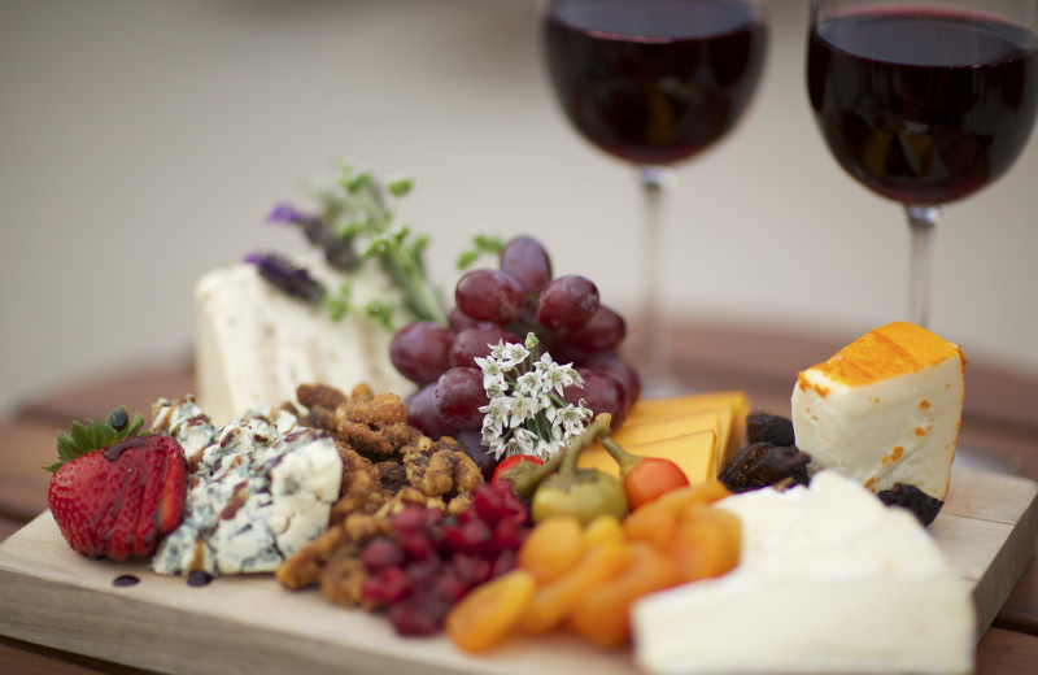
Depth of the dried apricot at [575, 586] from the viewer? Reply in plain English.
Roughly 431 mm from the viewpoint.
Please estimate how far the cut cheese slice at [884, 409] lies from the dried apricot at [575, 586]. Reply in plain English.
They're about 107 mm apart.
If I'm looking through this camera, how far away is the spot at pixel [434, 356]? Reply in plain English.
Approximately 543 mm.
Could you work out the distance between the strawberry at [117, 487] and the soft white cheese wedge at [283, 342]? Reply in plain English.
I'd say 129 mm.
Is the cut cheese slice at [884, 409] nearer the camera than the soft white cheese wedge at [283, 342], or is it the reverse? Reply in plain English.
Going with the cut cheese slice.
distance from camera to the strawberry? Reply in plain English.
Somewhere near 477 mm.
The spot at pixel [920, 399] — depth? Reply in plain English.
It's 475 mm away.
Give me the range from the camera to the spot at pixel [371, 317]. Reply in plain English.
It's about 595 mm away.
